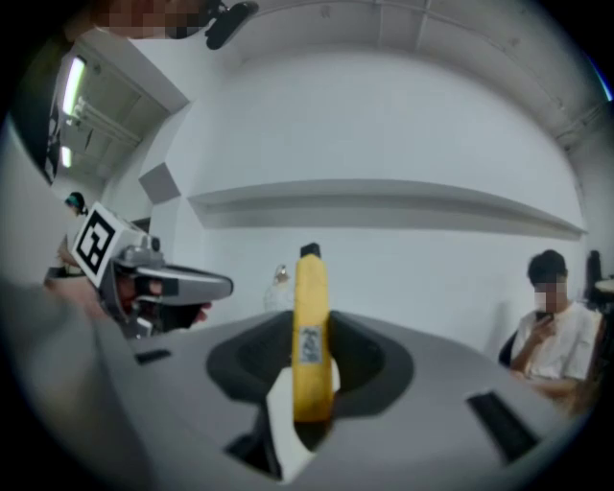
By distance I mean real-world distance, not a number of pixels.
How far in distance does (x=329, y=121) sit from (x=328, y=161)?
0.743 ft

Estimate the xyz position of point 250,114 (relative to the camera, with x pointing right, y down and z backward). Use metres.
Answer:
(-0.318, -0.702, -0.602)

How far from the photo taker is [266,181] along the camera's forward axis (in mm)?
534

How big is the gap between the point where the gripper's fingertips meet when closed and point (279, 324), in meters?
0.019

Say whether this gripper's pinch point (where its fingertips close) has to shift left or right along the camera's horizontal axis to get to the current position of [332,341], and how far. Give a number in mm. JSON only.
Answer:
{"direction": "right", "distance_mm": 25}

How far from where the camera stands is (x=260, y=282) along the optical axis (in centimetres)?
68.2

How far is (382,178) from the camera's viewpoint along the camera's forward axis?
0.458m

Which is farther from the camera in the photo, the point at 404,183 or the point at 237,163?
the point at 237,163

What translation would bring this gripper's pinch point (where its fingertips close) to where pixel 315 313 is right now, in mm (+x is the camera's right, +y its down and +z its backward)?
(12, 5, -5)

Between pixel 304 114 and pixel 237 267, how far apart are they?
0.827 meters

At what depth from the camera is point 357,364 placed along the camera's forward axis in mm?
69

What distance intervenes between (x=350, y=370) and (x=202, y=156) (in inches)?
39.96

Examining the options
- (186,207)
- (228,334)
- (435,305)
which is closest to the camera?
(228,334)

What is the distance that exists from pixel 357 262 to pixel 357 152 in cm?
44.5

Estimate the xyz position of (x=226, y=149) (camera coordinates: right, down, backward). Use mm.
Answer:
(-418, -477, -599)

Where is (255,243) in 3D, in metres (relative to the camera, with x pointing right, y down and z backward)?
(-0.269, 0.002, -0.699)

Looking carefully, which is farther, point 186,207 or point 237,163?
point 186,207

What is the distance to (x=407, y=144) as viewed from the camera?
452mm

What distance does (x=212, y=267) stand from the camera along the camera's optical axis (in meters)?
0.743

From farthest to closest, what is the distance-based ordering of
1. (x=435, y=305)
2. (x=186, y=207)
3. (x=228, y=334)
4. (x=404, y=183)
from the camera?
(x=186, y=207) → (x=435, y=305) → (x=404, y=183) → (x=228, y=334)

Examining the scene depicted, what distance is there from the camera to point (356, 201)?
62.5 centimetres

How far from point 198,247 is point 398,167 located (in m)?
1.071

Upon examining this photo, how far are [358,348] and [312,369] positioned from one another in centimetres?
4.6

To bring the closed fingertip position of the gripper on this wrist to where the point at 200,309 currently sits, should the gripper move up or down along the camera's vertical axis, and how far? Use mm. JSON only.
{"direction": "down", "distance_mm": 36}

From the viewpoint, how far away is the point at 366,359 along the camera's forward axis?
62 millimetres

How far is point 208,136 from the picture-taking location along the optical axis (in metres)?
0.647

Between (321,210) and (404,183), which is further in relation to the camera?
(321,210)
